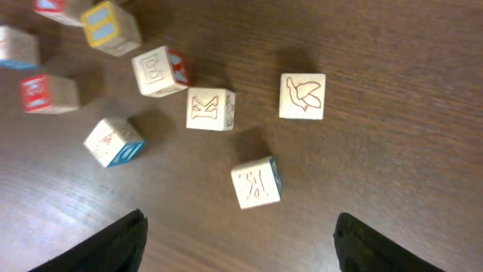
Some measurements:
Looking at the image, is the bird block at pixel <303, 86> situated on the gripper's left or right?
right

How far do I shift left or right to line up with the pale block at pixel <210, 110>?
left: 2.2 cm

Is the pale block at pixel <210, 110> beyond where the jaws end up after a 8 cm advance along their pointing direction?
yes

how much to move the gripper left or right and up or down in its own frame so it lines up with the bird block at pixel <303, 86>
right: 4.3 cm / up: 3.2 cm

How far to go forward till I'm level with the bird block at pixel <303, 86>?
9.3 cm

